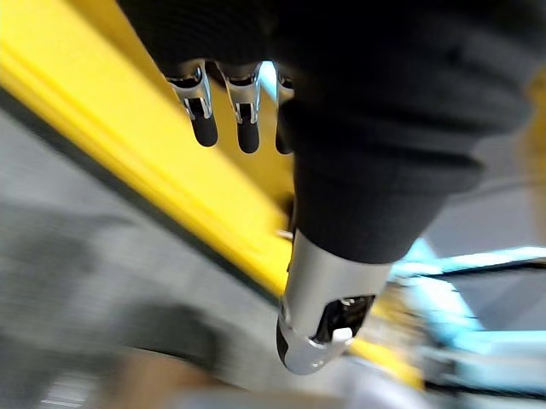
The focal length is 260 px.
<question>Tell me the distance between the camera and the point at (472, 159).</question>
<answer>62 millimetres</answer>
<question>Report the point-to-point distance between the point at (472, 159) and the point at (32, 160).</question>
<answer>604 millimetres</answer>
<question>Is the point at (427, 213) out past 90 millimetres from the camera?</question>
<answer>nope</answer>
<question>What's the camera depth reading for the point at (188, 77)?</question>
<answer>106 millimetres</answer>
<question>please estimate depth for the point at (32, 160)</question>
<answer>436 millimetres</answer>
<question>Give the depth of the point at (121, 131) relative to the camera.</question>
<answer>369 millimetres</answer>
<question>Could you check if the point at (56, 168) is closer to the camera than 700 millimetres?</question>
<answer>yep</answer>
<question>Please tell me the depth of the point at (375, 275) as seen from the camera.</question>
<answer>85 millimetres</answer>
